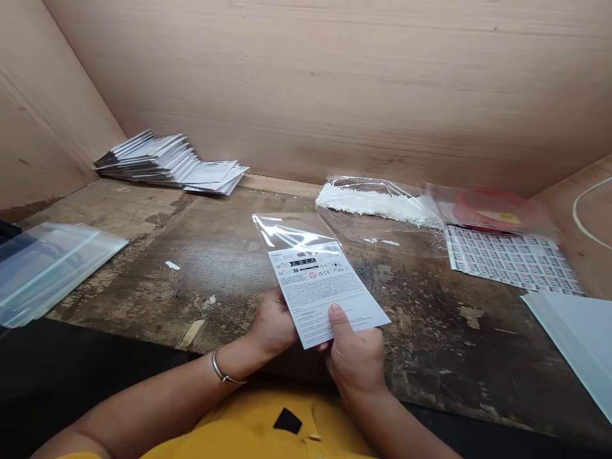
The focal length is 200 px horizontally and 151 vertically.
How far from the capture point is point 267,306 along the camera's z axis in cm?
25.8

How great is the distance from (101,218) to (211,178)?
284 millimetres

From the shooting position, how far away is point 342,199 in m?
0.56

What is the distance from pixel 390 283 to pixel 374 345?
200 millimetres

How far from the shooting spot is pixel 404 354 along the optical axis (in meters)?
0.33

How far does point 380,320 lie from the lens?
26.2cm

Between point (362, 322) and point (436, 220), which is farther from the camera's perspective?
point (436, 220)

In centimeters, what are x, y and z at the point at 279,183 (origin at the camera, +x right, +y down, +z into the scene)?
(-8.1, -18.3, 60.4)

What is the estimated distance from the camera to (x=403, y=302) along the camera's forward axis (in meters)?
0.39

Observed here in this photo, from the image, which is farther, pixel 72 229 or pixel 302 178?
pixel 302 178

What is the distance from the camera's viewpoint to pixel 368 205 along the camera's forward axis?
549 mm

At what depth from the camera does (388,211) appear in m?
0.55

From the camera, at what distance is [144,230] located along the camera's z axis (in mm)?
403

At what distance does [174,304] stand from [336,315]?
25.9 cm

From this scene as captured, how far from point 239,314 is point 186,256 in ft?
0.60

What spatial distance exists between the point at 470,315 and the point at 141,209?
29.10 inches

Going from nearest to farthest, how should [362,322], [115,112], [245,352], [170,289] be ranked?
1. [245,352]
2. [362,322]
3. [170,289]
4. [115,112]

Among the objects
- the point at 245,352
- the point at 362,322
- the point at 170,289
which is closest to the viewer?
the point at 245,352

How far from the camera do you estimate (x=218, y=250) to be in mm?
399

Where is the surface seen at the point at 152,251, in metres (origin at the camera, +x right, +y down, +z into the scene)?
(-0.311, 0.060, 0.368)

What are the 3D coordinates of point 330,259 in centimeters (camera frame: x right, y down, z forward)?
(3.4, 5.8, 30.8)

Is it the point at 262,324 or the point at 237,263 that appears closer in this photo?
the point at 262,324

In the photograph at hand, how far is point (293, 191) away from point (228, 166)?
0.686 feet
